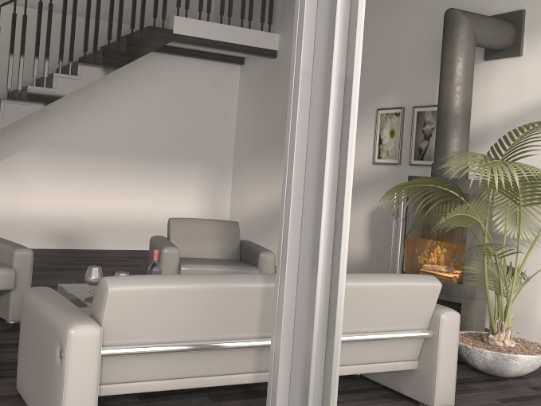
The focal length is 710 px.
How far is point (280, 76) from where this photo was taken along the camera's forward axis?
9126 mm

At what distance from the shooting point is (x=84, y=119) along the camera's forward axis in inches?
352

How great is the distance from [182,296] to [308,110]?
94 centimetres

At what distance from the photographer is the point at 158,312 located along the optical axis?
295 centimetres

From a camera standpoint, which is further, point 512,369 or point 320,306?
point 512,369

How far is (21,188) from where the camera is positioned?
8596mm

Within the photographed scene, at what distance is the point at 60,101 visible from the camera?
28.7 feet

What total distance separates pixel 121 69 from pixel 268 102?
2004mm

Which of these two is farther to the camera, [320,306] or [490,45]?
[490,45]

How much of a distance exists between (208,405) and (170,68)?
6674mm

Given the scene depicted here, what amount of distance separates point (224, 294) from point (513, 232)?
3.29m

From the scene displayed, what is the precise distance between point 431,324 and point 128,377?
1.64 meters

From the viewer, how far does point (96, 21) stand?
26.1 ft

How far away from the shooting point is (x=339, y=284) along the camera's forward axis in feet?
8.91

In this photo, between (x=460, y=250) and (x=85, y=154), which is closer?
(x=460, y=250)

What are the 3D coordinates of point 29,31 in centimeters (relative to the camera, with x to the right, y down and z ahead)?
(-300, -213, 849)

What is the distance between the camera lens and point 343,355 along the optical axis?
141 inches

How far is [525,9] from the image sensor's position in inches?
233

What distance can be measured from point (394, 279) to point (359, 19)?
4.70 feet

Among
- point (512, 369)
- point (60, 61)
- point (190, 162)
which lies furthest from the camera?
point (190, 162)

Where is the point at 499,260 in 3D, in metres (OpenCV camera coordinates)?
(1.43, 0.36, 4.58)

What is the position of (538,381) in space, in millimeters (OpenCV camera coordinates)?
(1659, 1107, 4610)

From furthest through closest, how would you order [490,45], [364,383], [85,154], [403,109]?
[85,154], [403,109], [490,45], [364,383]
